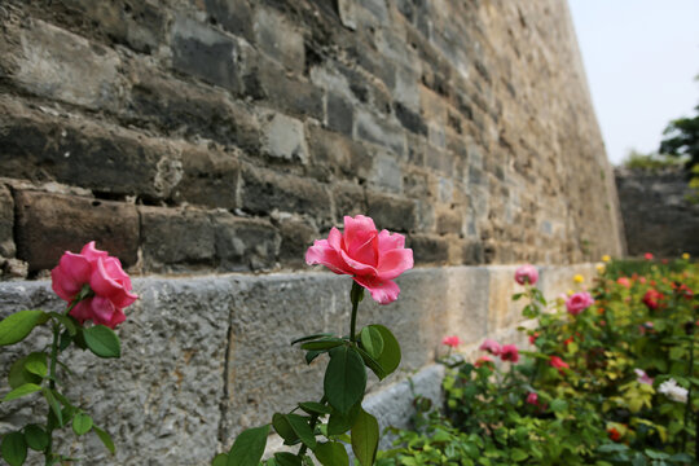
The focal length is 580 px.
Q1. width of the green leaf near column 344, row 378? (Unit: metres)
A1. roughly 0.037 metres

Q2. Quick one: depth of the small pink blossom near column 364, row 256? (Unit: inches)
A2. roughly 20.7 inches

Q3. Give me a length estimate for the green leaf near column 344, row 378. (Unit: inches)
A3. roughly 2.3 inches

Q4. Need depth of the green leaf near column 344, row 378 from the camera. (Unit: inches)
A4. roughly 20.1 inches

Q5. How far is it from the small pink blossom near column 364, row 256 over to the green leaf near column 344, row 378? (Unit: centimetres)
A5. roughly 10.9 centimetres

